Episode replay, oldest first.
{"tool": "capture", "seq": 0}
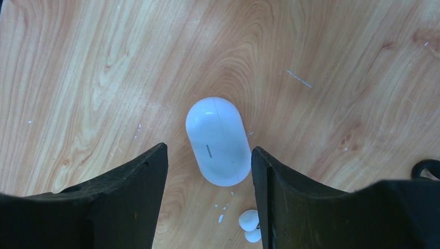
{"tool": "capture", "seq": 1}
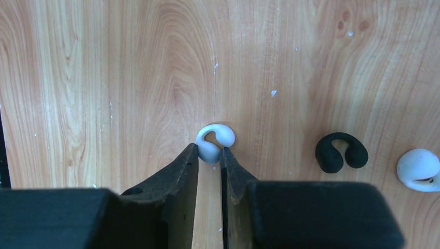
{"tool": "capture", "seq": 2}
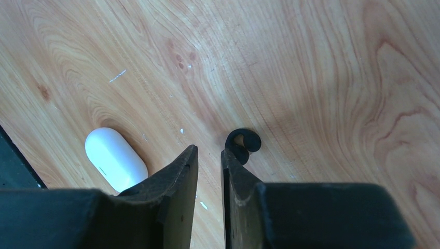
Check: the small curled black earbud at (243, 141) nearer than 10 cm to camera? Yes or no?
no
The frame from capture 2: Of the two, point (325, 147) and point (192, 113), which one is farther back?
point (192, 113)
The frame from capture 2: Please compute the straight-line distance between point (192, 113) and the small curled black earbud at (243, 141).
My estimate is 4.4 cm.
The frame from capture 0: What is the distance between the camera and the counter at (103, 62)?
Depth: 16.3 cm.
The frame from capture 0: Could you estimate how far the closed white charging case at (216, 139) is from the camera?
About 15.1 cm.
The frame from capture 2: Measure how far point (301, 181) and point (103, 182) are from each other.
The distance is about 20.3 cm.
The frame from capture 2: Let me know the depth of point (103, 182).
24.0 cm.
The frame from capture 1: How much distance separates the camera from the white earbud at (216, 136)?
I'd say 14.8 cm.
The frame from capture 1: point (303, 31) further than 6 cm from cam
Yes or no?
yes
